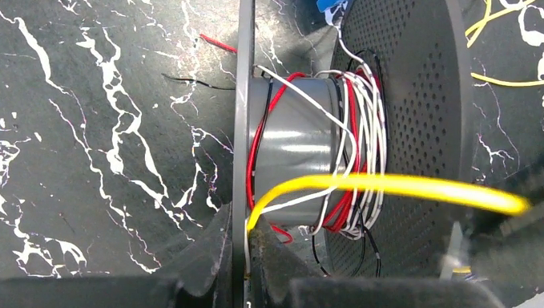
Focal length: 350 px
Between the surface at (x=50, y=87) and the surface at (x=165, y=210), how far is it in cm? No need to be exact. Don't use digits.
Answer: thirteen centimetres
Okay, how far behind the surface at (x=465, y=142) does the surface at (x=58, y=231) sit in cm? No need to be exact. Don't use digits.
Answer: eighteen centimetres
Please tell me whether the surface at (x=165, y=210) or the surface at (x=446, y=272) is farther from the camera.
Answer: the surface at (x=165, y=210)
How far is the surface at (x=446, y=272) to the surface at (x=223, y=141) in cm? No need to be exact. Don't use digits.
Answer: twenty-one centimetres
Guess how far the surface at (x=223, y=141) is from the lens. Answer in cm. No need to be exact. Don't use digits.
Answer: twenty-nine centimetres
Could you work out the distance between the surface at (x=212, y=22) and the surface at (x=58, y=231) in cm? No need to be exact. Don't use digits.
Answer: twenty-two centimetres
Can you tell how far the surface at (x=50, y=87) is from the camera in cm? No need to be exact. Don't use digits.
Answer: twenty-six centimetres
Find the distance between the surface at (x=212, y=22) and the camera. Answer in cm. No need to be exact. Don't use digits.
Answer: twenty-seven centimetres
